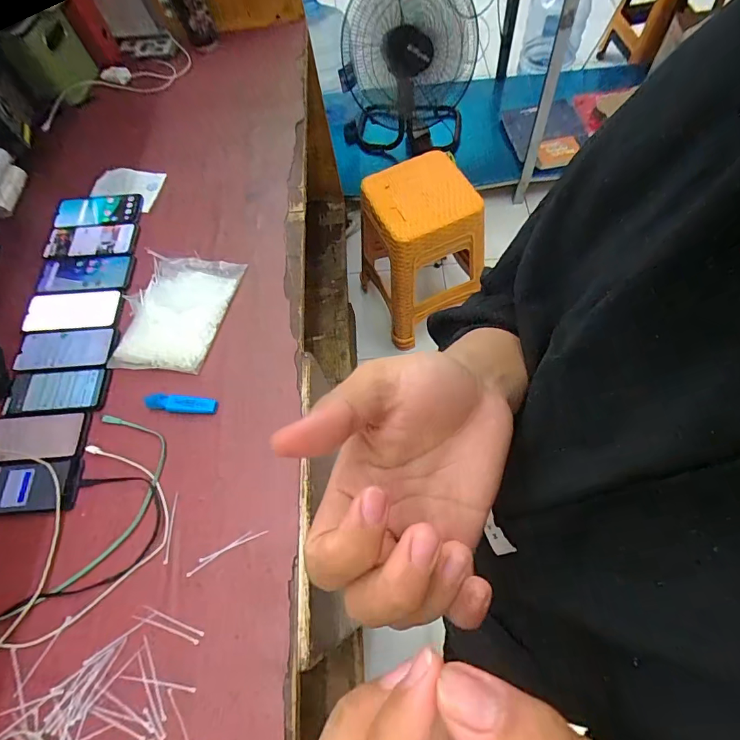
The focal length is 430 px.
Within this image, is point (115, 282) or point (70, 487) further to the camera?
point (115, 282)

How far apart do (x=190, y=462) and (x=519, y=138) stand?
73.78 inches

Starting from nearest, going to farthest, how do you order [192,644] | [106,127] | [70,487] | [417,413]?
1. [417,413]
2. [192,644]
3. [70,487]
4. [106,127]

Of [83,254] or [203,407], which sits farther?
[83,254]

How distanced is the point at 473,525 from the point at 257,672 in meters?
0.489

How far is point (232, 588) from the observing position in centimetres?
57.4

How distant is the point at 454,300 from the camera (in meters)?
1.446

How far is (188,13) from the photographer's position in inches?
42.13

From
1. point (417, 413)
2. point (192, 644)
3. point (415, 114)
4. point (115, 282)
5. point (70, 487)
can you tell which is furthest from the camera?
point (415, 114)

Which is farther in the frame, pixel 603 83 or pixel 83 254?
pixel 603 83

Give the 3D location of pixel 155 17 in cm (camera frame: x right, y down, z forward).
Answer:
(-53.1, -87.9, 109.1)

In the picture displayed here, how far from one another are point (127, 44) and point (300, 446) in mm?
1485

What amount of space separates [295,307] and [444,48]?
56.71 inches

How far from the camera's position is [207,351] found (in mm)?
728

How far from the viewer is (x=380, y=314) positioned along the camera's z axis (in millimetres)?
1721

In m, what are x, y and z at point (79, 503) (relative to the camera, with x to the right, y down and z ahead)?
(-0.421, 0.194, 0.643)

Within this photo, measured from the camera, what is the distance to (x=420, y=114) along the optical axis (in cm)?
181.0

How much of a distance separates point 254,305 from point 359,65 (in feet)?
5.672

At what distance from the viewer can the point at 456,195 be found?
118.9cm

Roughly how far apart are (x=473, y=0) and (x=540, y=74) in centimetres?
58.0

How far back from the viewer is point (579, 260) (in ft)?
0.833

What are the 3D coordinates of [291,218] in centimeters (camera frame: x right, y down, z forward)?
(-15.1, -29.8, 84.5)

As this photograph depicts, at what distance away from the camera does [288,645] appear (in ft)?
1.777
